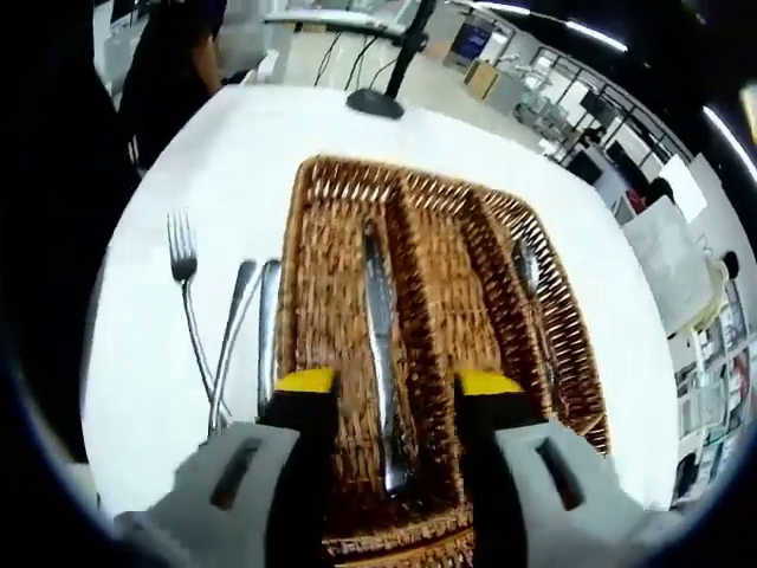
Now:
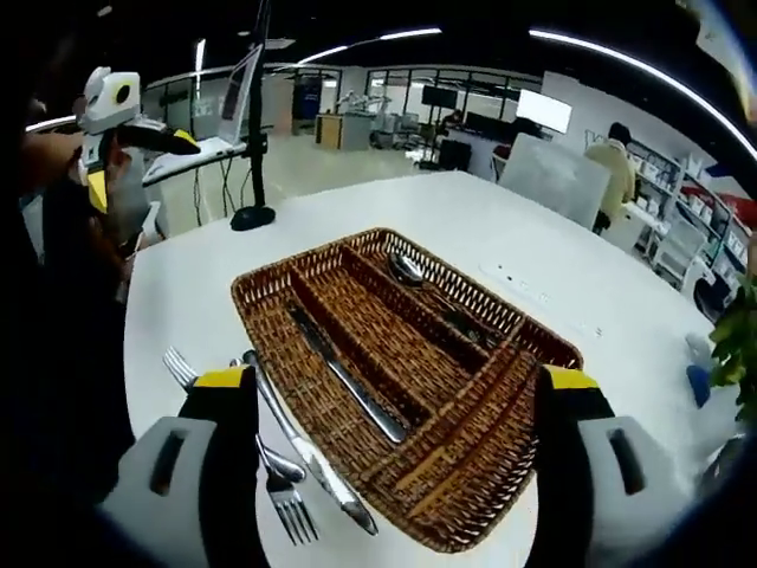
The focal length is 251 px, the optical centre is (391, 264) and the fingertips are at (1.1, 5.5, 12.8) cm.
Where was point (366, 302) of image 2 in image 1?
[463, 281]
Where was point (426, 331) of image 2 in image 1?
[507, 360]
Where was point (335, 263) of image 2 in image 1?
[451, 206]
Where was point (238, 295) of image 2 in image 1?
[305, 177]
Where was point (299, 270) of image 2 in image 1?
[407, 190]
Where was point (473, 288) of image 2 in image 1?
[582, 343]
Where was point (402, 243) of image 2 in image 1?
[538, 233]
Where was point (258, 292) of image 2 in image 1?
[336, 188]
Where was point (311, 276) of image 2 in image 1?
[416, 205]
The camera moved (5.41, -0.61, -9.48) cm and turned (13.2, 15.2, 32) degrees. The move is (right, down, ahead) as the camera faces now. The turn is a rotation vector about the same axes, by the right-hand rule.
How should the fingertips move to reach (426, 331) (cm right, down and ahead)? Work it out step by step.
Match in image 1: (507, 360)
Lens distortion: too large to triangulate
Estimated depth ~ 27.9 cm
Right of the camera ~ 4.0 cm
Down from the camera ~ 7.8 cm
Offset = (right, down, depth) - fingertips = (4.0, 7.8, 27.9) - (1.1, 5.5, 12.8) = (2.9, 2.3, 15.1) cm
If I closed now, would that point be between the fingertips? no
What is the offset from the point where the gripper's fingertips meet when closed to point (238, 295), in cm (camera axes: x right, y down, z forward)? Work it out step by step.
Match in image 1: (305, 177)
Lens distortion: too large to triangulate
Estimated depth ~ 25.4 cm
Right of the camera ~ -18.1 cm
Down from the camera ~ 3.7 cm
Offset = (right, down, depth) - fingertips = (-18.1, 3.7, 25.4) - (1.1, 5.5, 12.8) = (-19.2, -1.8, 12.6) cm
If I closed now, would that point be between the fingertips? no
